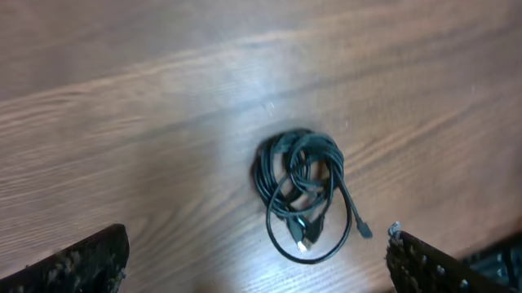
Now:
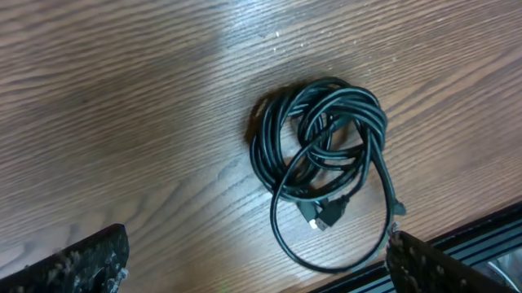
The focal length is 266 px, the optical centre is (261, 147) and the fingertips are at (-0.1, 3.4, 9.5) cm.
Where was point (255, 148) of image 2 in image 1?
[257, 173]
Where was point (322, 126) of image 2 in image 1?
[301, 159]
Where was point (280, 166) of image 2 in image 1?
[273, 185]
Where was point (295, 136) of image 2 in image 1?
[284, 170]
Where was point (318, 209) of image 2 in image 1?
[302, 225]
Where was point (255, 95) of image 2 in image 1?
[258, 141]
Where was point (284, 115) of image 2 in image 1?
[274, 150]
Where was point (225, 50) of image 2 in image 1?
[238, 113]
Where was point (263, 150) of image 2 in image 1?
[262, 173]
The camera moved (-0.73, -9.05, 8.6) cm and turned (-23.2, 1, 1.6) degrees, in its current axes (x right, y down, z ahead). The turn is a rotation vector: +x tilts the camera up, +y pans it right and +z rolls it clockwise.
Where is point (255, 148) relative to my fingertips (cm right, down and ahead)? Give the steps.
In image 1: (257, 173)
Lens distortion: small
Without the rotation = (257, 173) rotated by (23.2, -1, -1.6) degrees = (251, 63)
Disparity in y = 63 - 148 = -85 px
Pixels from centre = 63 - 147 = -84 px
Depth = (focal length × move down - pixels from centre × move ahead) / disparity = (266 × (-9.05) - (-84) × 8.6) / (-85) = (-2407.3 - (-722.4)) / (-85) = -1684.9 / (-85) = 19.8 cm
Right of the camera = (x - centre x) × depth / focal length = (255 - 261) × 19.8 / 266 = -0.4 cm
Down from the camera = (y - centre y) × depth / focal length = (148 - 147) × 19.8 / 266 = 0.1 cm
Offset = (right, down, depth) - fingertips = (-0.4, 0.1, 19.8) - (-0.1, 3.4, 9.5) = (-0.3, -3.3, 10.3) cm
Between the fingers? no
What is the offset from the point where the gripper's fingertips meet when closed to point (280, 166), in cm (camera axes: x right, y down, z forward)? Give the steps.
In image 1: (273, 185)
Lens distortion: small
Without the rotation = (273, 185) rotated by (23.2, -1, -1.6) degrees = (268, 75)
Disparity in y = 75 - 166 = -91 px
Pixels from centre = 75 - 147 = -72 px
Depth = (focal length × move down - pixels from centre × move ahead) / disparity = (266 × (-9.05) - (-72) × 8.6) / (-91) = (-2407.3 - (-619.2)) / (-91) = -1788.1 / (-91) = 19.6 cm
Right of the camera = (x - centre x) × depth / focal length = (280 - 261) × 19.6 / 266 = 1.4 cm
Down from the camera = (y - centre y) × depth / focal length = (166 - 147) × 19.6 / 266 = 1.4 cm
Offset = (right, down, depth) - fingertips = (1.4, 1.4, 19.6) - (-0.1, 3.4, 9.5) = (1.5, -2.0, 10.1) cm
Between the fingers? no
